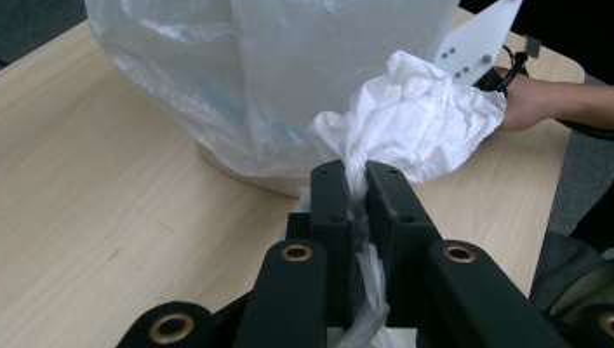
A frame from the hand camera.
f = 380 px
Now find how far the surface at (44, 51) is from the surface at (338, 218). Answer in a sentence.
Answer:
The segment joining the surface at (338, 218) and the surface at (44, 51) has a length of 20.1 in.
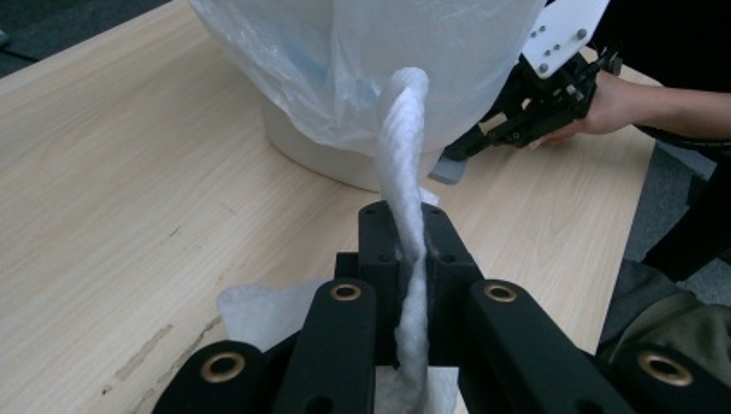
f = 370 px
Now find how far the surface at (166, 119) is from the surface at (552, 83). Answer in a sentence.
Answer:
The segment joining the surface at (552, 83) and the surface at (166, 119) has a length of 14.1 in.
